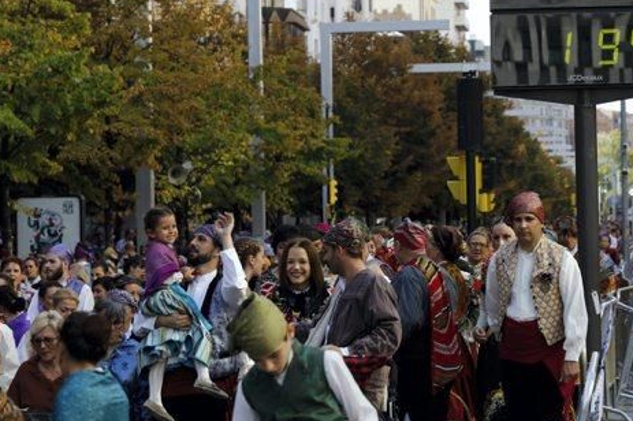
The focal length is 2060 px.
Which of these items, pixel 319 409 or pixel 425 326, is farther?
pixel 425 326

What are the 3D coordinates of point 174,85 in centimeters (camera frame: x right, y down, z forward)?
(-237, -209, 3450)

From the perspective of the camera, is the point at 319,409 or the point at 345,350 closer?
the point at 319,409

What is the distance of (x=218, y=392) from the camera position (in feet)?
35.0

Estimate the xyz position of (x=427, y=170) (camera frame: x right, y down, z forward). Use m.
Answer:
(3.70, -1.35, 68.89)

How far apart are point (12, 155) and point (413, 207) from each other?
40030mm

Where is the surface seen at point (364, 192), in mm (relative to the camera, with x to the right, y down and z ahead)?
(1472, -568, 63453)

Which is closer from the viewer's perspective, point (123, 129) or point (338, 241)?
point (338, 241)

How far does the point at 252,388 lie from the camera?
7.53 m

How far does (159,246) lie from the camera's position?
38.9ft

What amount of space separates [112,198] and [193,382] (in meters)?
30.1

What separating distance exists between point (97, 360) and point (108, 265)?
577 inches

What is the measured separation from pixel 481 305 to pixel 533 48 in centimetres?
259

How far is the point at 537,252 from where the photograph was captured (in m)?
11.2

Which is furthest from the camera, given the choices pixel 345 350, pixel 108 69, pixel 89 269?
pixel 108 69

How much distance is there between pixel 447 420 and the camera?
12.8m

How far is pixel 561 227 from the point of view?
781 inches

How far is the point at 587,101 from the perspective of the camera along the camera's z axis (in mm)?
14301

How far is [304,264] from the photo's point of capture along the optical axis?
11261mm

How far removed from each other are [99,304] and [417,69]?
1561 inches

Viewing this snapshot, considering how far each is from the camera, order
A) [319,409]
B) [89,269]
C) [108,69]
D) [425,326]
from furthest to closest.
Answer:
[108,69] → [89,269] → [425,326] → [319,409]

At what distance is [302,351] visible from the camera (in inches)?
294

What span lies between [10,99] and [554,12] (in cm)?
1535
